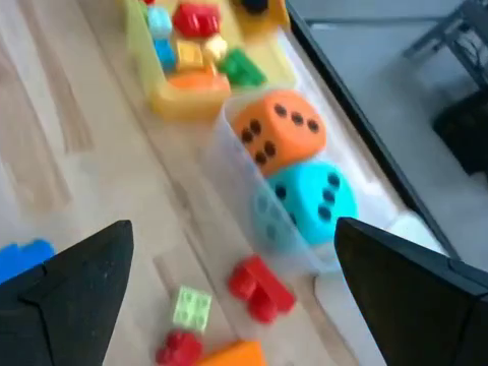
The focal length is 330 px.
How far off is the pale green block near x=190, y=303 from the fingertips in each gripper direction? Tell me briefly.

3.0cm left, 15.1cm down and 14.3cm forward in the hand's frame.

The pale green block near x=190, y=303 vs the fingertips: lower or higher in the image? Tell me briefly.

The pale green block near x=190, y=303 is lower in the image.

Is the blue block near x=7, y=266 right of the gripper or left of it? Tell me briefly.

The answer is left.

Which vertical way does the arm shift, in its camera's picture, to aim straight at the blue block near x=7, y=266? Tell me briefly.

Go down to aim at the blue block near x=7, y=266.

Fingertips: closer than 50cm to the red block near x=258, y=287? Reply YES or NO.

YES

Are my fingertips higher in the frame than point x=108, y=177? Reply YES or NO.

NO.

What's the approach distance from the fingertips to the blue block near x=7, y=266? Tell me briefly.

10.6cm or so.

